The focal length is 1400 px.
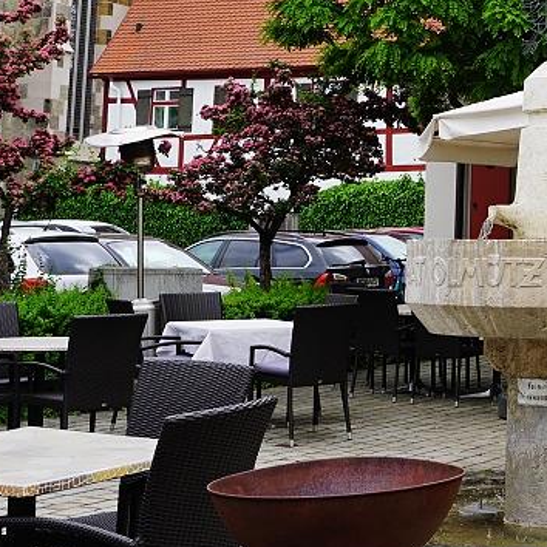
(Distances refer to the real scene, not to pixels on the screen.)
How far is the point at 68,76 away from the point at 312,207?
9219 millimetres

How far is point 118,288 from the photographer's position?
1433 cm

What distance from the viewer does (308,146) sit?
15027 mm

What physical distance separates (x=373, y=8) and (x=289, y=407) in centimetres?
459

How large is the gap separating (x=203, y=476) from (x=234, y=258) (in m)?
16.0

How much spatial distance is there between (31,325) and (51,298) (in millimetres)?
760

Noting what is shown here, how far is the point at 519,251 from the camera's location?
6.46 meters

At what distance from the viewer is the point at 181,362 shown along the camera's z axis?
555 centimetres

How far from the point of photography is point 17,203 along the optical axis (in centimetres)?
1449

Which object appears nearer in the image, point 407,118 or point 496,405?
point 496,405

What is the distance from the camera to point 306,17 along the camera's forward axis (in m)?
13.6

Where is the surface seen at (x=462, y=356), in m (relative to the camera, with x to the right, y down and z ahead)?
(1.69, 0.73, 12.63)

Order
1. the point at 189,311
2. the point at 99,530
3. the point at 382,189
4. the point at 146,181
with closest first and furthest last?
the point at 99,530 → the point at 189,311 → the point at 146,181 → the point at 382,189

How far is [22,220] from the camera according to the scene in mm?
25014

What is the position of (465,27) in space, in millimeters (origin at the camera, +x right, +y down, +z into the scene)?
(1833, -2343, 13169)

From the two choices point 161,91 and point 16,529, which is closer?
point 16,529

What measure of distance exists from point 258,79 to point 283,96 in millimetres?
13640

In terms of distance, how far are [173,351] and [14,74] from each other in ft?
14.5

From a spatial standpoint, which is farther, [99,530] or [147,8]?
[147,8]

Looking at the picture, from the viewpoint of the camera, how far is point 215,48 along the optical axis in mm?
30796

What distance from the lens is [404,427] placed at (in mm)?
11260

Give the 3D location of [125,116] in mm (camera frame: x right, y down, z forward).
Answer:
(-3378, -3588, 32014)

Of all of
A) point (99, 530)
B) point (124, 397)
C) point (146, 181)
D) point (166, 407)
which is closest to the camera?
point (99, 530)
